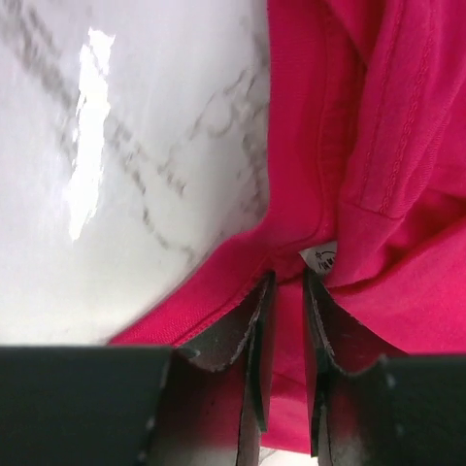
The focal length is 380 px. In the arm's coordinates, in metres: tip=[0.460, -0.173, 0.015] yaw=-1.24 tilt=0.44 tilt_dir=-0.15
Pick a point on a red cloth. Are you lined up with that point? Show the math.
Red cloth: pixel (433, 130)
Going straight down, the gripper lands at: (286, 282)
Offset right in the image ≈ 0.044 m
Offset up in the image ≈ 0.060 m
Image right, in the arm's axes = (cos(yaw), sin(yaw)) = (cos(-1.24), sin(-1.24)) = (0.325, -0.946)
Image up, in the arm's axes = (-sin(yaw), cos(yaw)) = (0.946, 0.325)
Move = offset right · image right + offset up · image up = 0.044 · (0.325, -0.946) + 0.060 · (0.946, 0.325) = (0.071, -0.022) m
New position = tip + move = (0.460, -0.173) + (0.071, -0.022) = (0.531, -0.195) m
Length of the move = √(0.071² + (-0.022)²) = 0.074 m
Lined up (within 0.02 m)? 0.074 ≥ 0.02, so no
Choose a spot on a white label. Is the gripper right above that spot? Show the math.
White label: pixel (318, 257)
Going straight down, the gripper lands at: (286, 282)
Offset right in the image ≈ 0.011 m
Offset up in the image ≈ 0.013 m
Image right, in the arm's axes = (cos(yaw), sin(yaw)) = (cos(-1.24), sin(-1.24)) = (0.325, -0.946)
Image up, in the arm's axes = (-sin(yaw), cos(yaw)) = (0.946, 0.325)
Move = offset right · image right + offset up · image up = 0.011 · (0.325, -0.946) + 0.013 · (0.946, 0.325) = (0.016, -0.006) m
New position = tip + move = (0.460, -0.173) + (0.016, -0.006) = (0.476, -0.179) m
Length of the move = √(0.016² + (-0.006)²) = 0.017 m
Lined up (within 0.02 m)? 0.017 < 0.02, so yes
